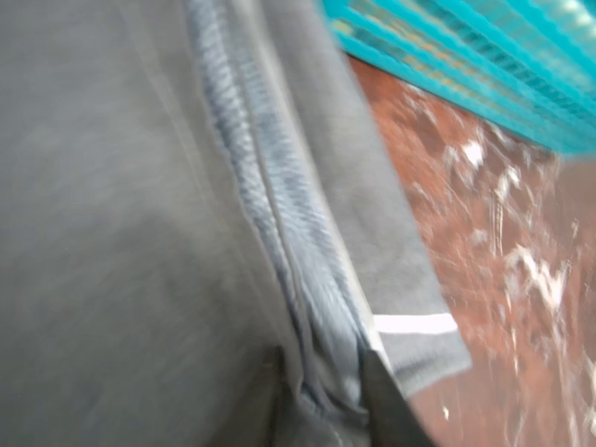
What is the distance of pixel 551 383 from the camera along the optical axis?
175 mm

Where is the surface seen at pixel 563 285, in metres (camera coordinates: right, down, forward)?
(0.232, 0.051, 0.198)

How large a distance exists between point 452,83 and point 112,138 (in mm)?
168

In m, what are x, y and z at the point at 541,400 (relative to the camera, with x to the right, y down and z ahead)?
(0.180, 0.122, 0.169)

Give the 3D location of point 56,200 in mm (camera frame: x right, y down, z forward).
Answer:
(-67, -6, 76)

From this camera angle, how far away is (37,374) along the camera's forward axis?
0.243 ft

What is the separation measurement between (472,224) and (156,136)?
0.596ft

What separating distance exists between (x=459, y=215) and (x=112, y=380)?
18.4 cm

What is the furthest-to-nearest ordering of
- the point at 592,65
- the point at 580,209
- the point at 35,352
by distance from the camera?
the point at 580,209, the point at 592,65, the point at 35,352

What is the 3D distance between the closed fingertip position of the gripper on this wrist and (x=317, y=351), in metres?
0.014

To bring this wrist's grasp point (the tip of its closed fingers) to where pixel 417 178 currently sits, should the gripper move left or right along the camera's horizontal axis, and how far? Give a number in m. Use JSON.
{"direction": "right", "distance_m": 0.063}

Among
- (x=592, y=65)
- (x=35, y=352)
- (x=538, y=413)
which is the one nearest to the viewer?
(x=35, y=352)

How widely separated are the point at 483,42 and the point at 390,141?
5.7 centimetres

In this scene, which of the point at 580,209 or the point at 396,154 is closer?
the point at 396,154

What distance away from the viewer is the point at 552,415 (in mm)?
172

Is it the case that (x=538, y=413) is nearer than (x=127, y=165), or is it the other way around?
(x=127, y=165)

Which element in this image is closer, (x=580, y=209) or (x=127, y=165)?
(x=127, y=165)

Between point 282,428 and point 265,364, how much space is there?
0.020 m

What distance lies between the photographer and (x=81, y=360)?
0.254ft

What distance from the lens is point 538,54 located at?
0.112 m

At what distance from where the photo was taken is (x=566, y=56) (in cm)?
11.1

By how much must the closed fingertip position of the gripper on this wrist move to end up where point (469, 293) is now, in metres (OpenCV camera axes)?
(0.101, -0.008, 0.056)

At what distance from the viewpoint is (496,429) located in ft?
0.484

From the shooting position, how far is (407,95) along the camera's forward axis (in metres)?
0.147

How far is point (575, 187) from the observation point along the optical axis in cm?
22.7

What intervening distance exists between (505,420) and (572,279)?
14.7cm

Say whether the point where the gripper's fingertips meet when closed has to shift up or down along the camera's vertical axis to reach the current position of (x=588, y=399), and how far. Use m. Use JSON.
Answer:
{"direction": "down", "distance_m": 0.093}
